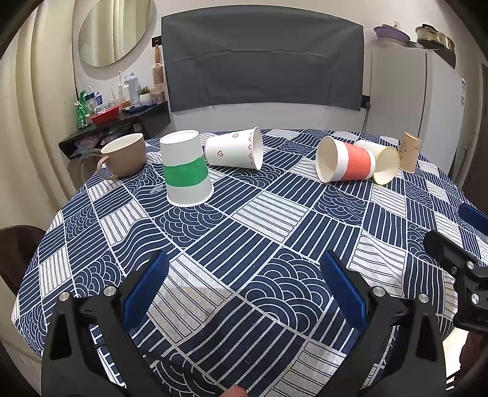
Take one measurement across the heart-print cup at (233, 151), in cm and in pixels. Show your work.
Real size: about 6.0 cm
Opposite edges: (231, 132), (236, 167)
Size in the image = sqrt((236 - 231)^2 + (167 - 132)^2) = 35 px
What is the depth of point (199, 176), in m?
0.24
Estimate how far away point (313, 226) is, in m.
0.21
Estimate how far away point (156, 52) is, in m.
0.71
